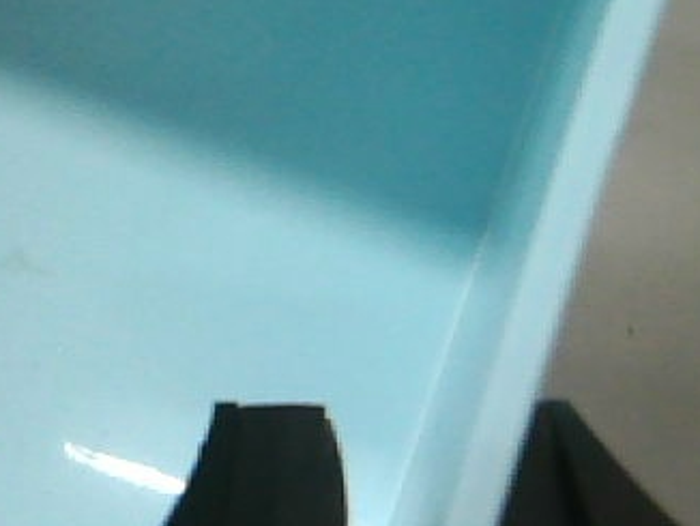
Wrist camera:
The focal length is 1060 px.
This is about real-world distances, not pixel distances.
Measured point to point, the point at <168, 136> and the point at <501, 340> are 0.110 meters apart.
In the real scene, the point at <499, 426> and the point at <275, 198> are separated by 0.110 meters, point to point.
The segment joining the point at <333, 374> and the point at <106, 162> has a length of 0.059 meters.
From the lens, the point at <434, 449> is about 0.190 meters away.
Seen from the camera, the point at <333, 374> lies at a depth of 0.204 meters.
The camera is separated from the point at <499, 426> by 0.096 meters.
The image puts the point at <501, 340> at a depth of 0.104 meters.
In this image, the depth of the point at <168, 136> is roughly 0.198 meters.
